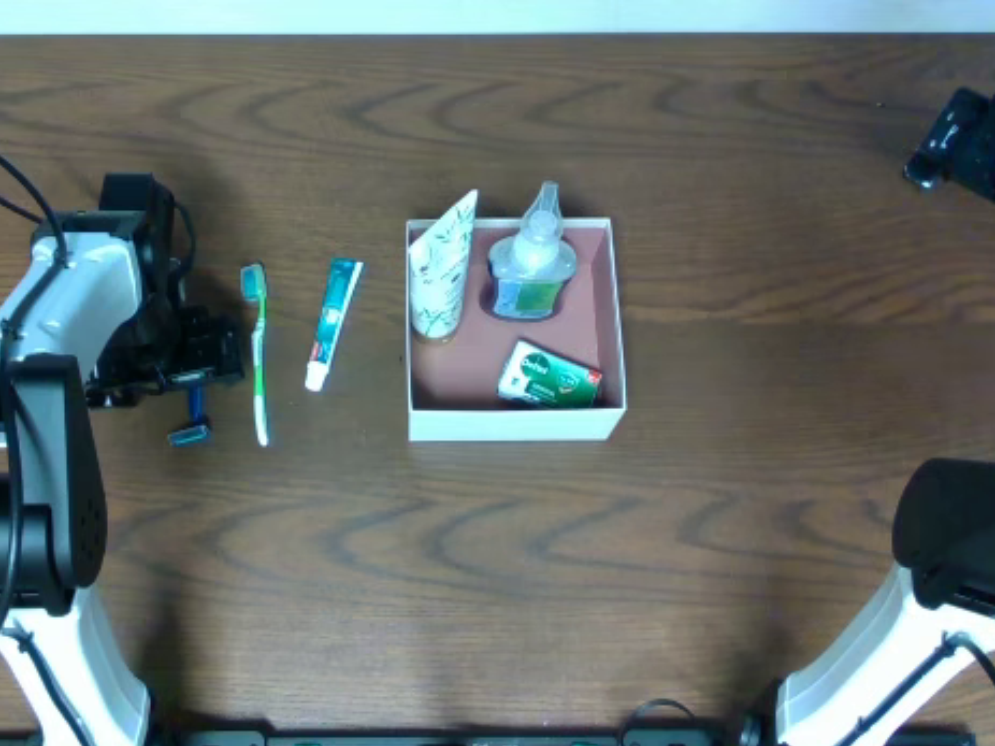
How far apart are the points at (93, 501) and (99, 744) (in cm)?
20.5
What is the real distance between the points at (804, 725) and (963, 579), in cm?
18.7
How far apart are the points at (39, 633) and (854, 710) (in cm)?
50.0
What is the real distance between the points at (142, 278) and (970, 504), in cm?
52.6
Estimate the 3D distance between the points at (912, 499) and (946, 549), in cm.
5.9
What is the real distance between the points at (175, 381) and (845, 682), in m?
0.562
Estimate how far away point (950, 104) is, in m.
0.654
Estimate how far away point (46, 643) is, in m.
0.561
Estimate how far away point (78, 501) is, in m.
0.518
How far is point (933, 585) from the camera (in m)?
0.523
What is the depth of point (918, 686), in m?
0.585
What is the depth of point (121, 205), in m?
0.769
